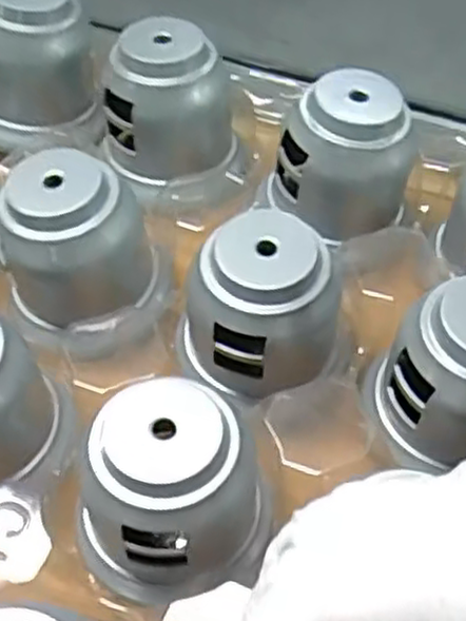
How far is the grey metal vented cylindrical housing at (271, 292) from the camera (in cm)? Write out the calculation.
Endpoints: (259, 207), (259, 400)
Actual size ~ 9.2 cm
Size in pixels = 400 - 207 = 193 px
Focal length ~ 790 px
Distance from the camera = focal length * actual size / size in pixels = 790 * 9.2 / 193 = 37.7 cm
